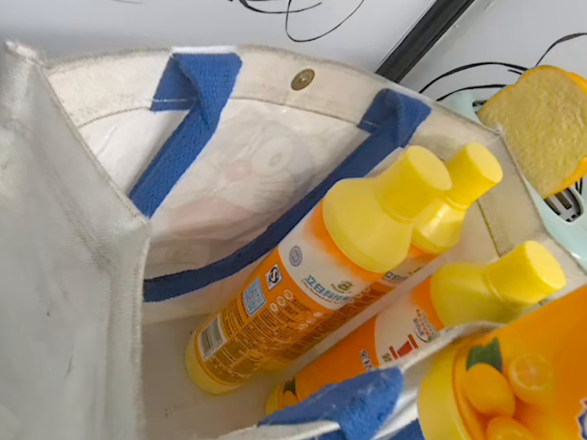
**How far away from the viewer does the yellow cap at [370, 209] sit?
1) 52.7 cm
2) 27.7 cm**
2

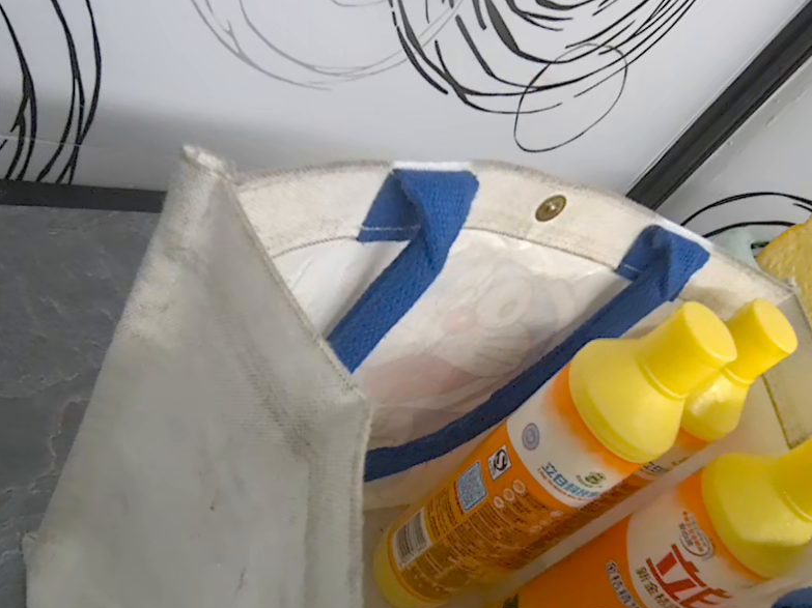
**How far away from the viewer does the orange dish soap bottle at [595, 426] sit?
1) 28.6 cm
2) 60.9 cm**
1

